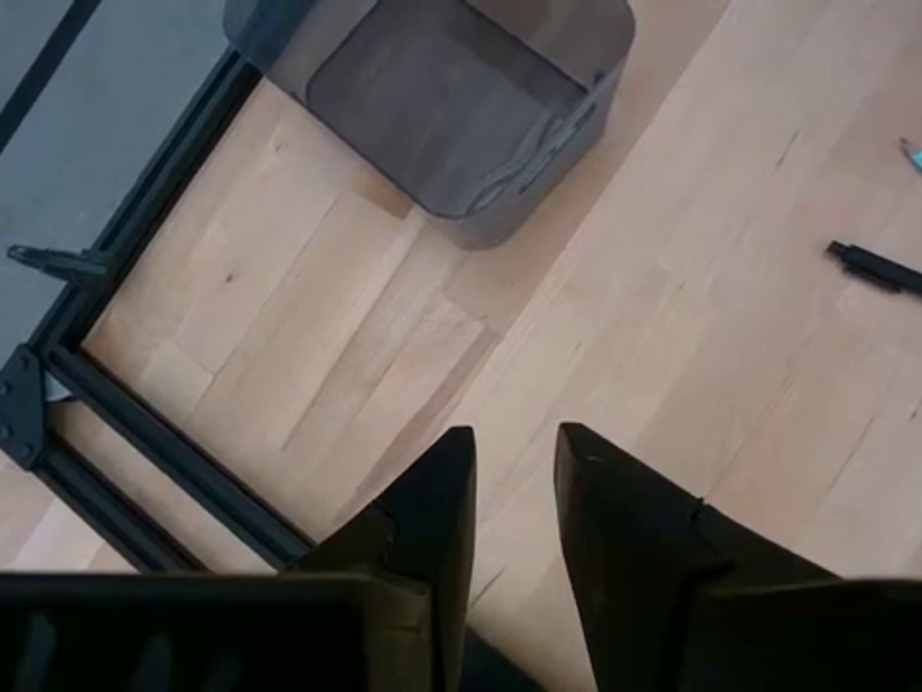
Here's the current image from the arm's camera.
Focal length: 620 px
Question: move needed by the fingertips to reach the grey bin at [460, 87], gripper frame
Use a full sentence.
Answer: To touch the grey bin, the robot must shift its gripper 0.5 centimeters left, 7.9 centimeters up and 32.6 centimeters forward.

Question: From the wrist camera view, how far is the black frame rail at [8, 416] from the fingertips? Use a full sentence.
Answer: The gap from the gripper tips to the black frame rail at [8, 416] is around 40.9 centimeters.

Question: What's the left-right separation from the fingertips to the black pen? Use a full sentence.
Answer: The side offset from the fingertips to the black pen works out to 20.6 centimeters right.

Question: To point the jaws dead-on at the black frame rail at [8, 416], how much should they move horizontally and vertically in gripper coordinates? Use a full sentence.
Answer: The alignment correction needed for the black frame rail at [8, 416] in the gripper's frame is 29.4 centimeters left and 11.8 centimeters down.

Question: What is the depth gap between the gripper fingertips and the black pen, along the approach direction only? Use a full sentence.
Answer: Only counting the approach direction, the black pen is forward of the fingertip plane by 22.3 centimeters.

